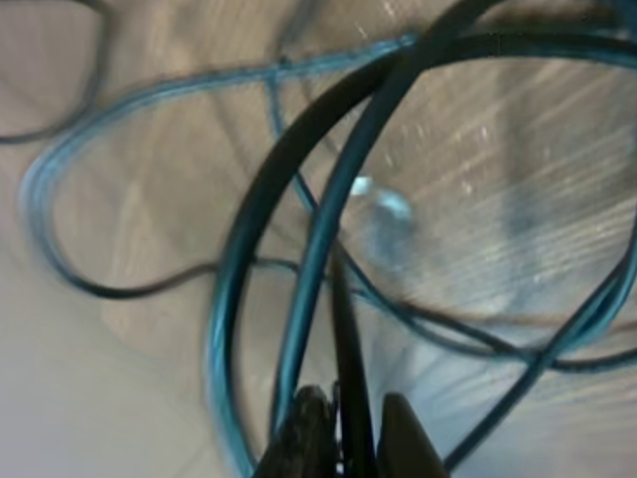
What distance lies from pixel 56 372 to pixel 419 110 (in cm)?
79.0

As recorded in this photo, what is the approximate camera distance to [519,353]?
22.8 centimetres

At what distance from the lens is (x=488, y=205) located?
0.578 feet

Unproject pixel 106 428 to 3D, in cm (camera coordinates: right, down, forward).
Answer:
(-29.0, 26.1, 81.7)

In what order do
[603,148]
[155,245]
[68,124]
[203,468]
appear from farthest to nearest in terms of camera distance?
[203,468]
[155,245]
[68,124]
[603,148]

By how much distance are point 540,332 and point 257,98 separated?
13.8cm

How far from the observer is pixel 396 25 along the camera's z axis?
0.147m

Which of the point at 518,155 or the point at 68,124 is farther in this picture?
the point at 68,124

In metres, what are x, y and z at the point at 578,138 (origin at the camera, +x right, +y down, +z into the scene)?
(0.067, -0.026, 0.138)

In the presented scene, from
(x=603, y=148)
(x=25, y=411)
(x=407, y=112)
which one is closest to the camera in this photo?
(x=603, y=148)

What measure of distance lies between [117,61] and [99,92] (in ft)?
0.128

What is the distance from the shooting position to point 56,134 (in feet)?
1.205

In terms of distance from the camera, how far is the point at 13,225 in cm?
68.6

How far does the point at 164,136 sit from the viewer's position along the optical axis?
0.279 m

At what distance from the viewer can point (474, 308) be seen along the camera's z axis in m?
0.224

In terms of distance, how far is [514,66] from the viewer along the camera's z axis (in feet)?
0.440

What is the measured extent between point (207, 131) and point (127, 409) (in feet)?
2.249

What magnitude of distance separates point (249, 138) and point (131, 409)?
0.704 meters

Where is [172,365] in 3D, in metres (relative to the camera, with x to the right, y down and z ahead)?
(-0.183, 0.160, 0.742)

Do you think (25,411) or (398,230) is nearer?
(398,230)

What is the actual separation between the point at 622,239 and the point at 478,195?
0.044 meters

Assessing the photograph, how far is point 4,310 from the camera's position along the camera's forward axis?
2.675 feet

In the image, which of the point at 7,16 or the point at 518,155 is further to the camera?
the point at 7,16
